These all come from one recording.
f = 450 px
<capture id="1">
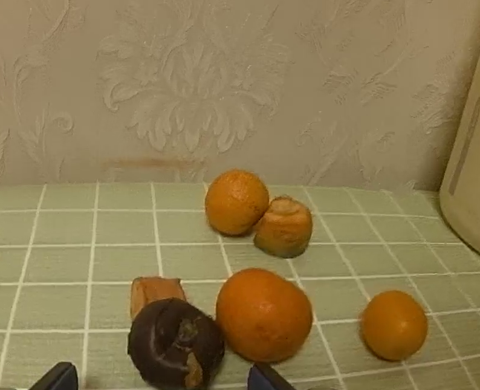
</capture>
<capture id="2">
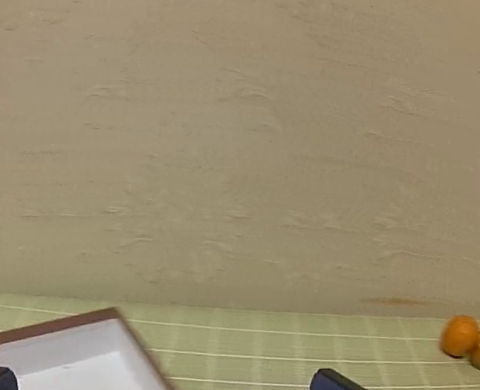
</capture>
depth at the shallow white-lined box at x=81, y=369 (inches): 13.0
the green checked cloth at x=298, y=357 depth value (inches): 14.5
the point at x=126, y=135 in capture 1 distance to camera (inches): 12.6
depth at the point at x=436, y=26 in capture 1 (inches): 13.0
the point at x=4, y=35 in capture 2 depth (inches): 14.7
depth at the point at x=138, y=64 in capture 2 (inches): 15.3
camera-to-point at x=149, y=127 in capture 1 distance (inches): 12.6
